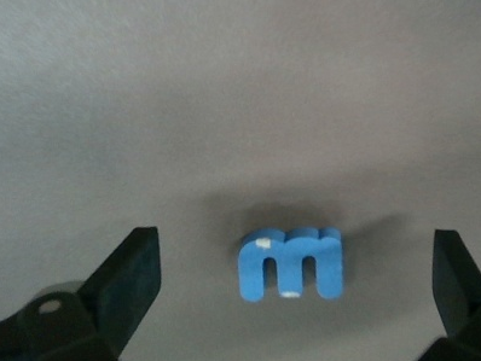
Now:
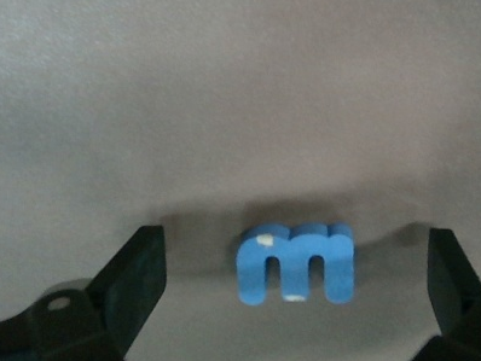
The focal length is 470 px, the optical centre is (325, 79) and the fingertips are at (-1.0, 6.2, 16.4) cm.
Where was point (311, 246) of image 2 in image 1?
[304, 248]
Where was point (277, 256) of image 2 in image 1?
[274, 257]
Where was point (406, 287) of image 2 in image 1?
[391, 282]
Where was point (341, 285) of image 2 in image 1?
[331, 282]
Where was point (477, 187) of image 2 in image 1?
[457, 185]
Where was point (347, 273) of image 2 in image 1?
[337, 272]
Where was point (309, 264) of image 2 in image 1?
[303, 264]
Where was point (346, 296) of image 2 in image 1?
[336, 292]
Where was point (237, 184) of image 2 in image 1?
[238, 184]
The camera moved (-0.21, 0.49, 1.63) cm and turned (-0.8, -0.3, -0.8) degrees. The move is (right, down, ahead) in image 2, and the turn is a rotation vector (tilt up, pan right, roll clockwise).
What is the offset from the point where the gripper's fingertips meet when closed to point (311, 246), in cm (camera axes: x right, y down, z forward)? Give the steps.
Match in image 1: (304, 248)
Lens distortion: small
With the camera's turn undone = (304, 248) rotated by (0.8, 0.3, 0.8) degrees = (304, 240)
Shift in x = 304 - 311 = -7 px, too small to triangulate
Depth by eye ≈ 14.5 cm
Right of the camera = (x - centre x) × depth / focal length = (311 - 325) × 14.5 / 470 = -0.4 cm
Down from the camera = (y - centre y) × depth / focal length = (246 - 79) × 14.5 / 470 = 5.2 cm
Offset = (right, down, depth) - fingertips = (-0.4, 5.2, 14.5) - (-1.0, 6.2, 16.4) = (0.6, -1.0, -1.9) cm
Between the fingers? maybe
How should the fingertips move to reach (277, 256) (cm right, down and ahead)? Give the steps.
Match in image 1: (274, 257)
Lens distortion: small
With the camera's turn undone = (274, 257) rotated by (0.8, 0.3, 0.8) degrees = (274, 249)
Shift in y = 249 - 256 = -7 px, too small to triangulate
Depth by eye ≈ 14.5 cm
Right of the camera = (x - centre x) × depth / focal length = (277 - 325) × 14.5 / 470 = -1.5 cm
Down from the camera = (y - centre y) × depth / focal length = (256 - 79) × 14.5 / 470 = 5.5 cm
Offset = (right, down, depth) - fingertips = (-1.5, 5.5, 14.5) - (-1.0, 6.2, 16.4) = (-0.5, -0.7, -1.9) cm
Between the fingers? yes
